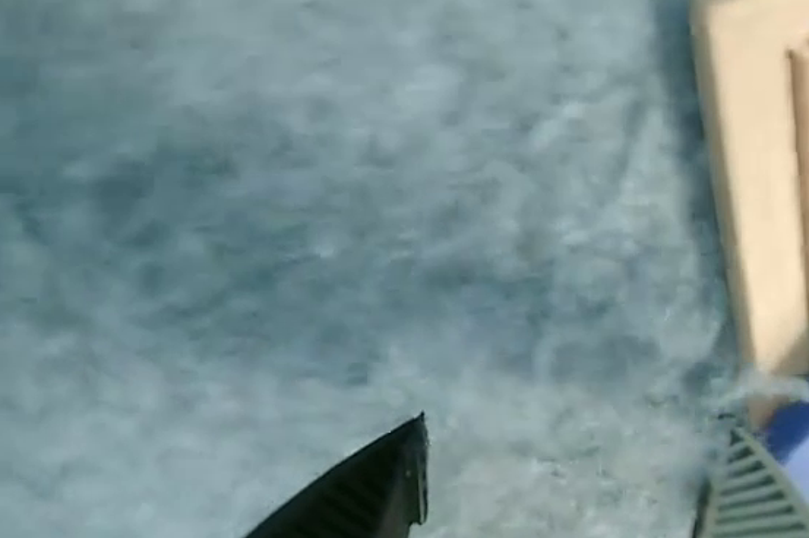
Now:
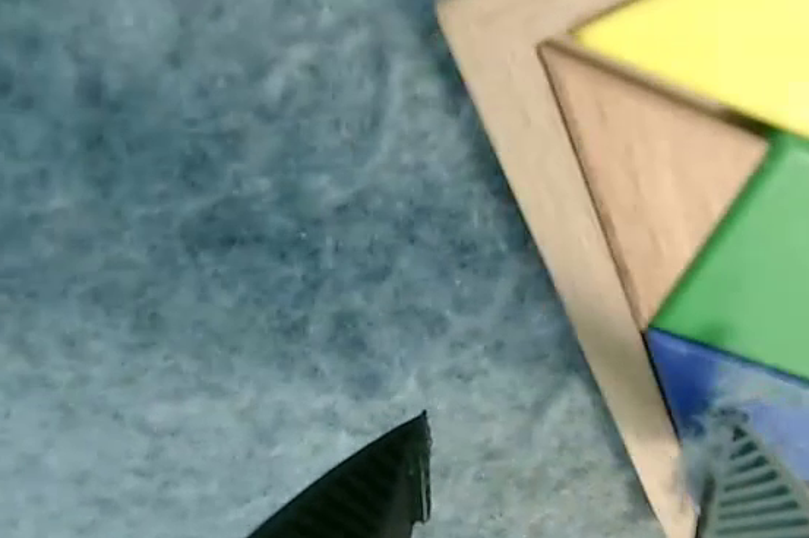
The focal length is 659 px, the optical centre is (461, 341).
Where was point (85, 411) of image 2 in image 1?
[279, 439]
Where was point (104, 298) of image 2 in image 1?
[320, 330]
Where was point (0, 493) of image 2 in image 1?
[176, 525]
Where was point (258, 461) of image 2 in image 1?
[438, 481]
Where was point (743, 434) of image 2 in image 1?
on the gripper
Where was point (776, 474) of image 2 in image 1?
on the gripper
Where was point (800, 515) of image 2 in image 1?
on the gripper
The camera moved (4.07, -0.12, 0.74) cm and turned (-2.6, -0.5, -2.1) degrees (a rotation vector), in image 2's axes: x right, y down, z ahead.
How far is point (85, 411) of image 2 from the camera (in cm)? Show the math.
Same point in image 1: (279, 439)
Lens distortion: small
Without the rotation = (279, 439) rotated by (2.6, 0.5, 2.1) degrees = (283, 402)
Disparity in x = 283 - 85 = 198 px
Pixels from centre = 283 - 461 = -178 px
Depth = (focal length * move right - pixels from centre * move ahead) / disparity = (659 * 4.07 - (-178) * 0.74) / 198 = (2682.13 - (-131.72)) / 198 = 2813.85 / 198 = 14.2 cm
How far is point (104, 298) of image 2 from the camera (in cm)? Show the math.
Same point in image 1: (320, 330)
Lens distortion: small
Without the rotation = (320, 330) rotated by (2.6, 0.5, 2.1) degrees = (327, 295)
Disparity in x = 327 - 104 = 223 px
Pixels from centre = 327 - 461 = -134 px
Depth = (focal length * move right - pixels from centre * move ahead) / disparity = (659 * 4.07 - (-134) * 0.74) / 223 = (2682.13 - (-99.16)) / 223 = 2781.29 / 223 = 12.5 cm
